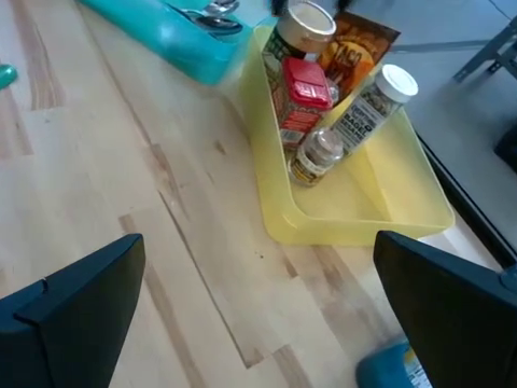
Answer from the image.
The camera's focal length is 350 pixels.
Is the orange packet at <358, 45> most distant from the left or right edge of the photo?
Answer:
left
With the camera's rightward direction counted as positive, is the sideways correction the gripper needs to line up with the orange packet at <358, 45> positive or negative?
Answer:
positive
Were the photo reflected across its horizontal midline, where would the white-capped bottle at <367, 108> end up, left or right?
Answer:
right
